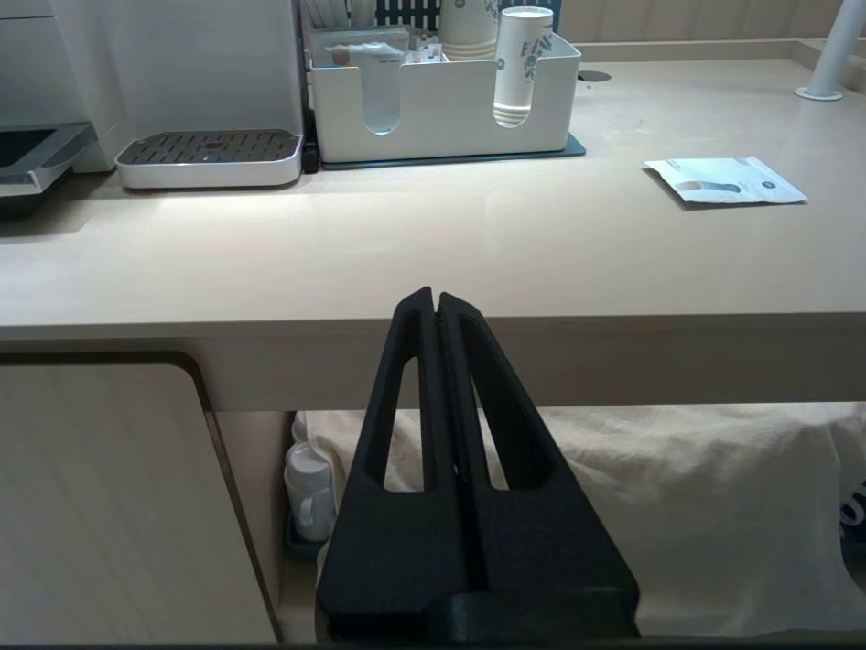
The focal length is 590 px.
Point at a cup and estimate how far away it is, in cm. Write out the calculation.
Pixel: (462, 30)
Edge pixels: (438, 29), (497, 29)
Apparent span = 497 - 438 = 59 px
Actual span ≈ 6.6 cm
Distance = focal length * actual span / apparent span = 590 * 6.6 / 59 = 66.0 cm
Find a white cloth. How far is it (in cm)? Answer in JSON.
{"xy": [719, 482], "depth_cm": 72.9}
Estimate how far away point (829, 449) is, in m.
0.708
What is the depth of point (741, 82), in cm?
86.0
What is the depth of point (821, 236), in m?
0.518
